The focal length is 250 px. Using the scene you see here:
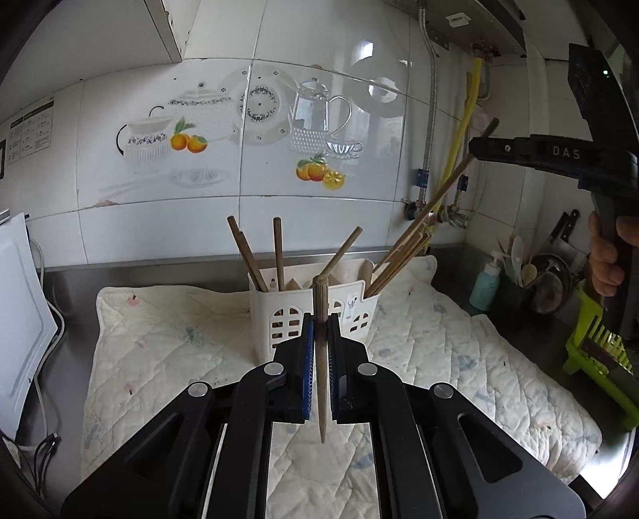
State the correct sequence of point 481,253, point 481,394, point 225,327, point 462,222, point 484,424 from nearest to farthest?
1. point 484,424
2. point 481,394
3. point 225,327
4. point 462,222
5. point 481,253

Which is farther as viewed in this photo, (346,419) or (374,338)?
(374,338)

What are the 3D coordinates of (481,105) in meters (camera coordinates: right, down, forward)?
(0.472, -0.453, 0.509)

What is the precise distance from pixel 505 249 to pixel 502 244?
2.2cm

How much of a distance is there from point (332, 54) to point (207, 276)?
0.480 meters

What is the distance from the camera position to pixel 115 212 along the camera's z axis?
0.313 meters

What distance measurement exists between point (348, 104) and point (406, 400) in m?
0.480

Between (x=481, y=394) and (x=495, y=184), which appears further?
(x=495, y=184)

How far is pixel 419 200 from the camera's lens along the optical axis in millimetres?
518

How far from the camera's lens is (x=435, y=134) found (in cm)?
50.1

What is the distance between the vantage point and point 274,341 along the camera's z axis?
31.4cm

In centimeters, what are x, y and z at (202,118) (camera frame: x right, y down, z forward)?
(-19.6, -22.9, 32.0)

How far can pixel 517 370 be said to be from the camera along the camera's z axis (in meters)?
0.328

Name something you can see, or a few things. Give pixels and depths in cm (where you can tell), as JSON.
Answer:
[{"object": "wooden chopstick", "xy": [320, 295], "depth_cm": 11.9}, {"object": "white holder", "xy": [276, 315], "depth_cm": 29.6}, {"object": "teal bottle", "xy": [485, 286], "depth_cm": 53.5}, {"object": "green rack", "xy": [587, 310]}, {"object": "quilted mat", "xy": [159, 339], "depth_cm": 33.7}]

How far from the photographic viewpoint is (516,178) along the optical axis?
1.611 ft

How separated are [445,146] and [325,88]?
0.345 metres

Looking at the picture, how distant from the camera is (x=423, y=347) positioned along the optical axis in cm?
40.9

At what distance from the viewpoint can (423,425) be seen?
2.41 inches
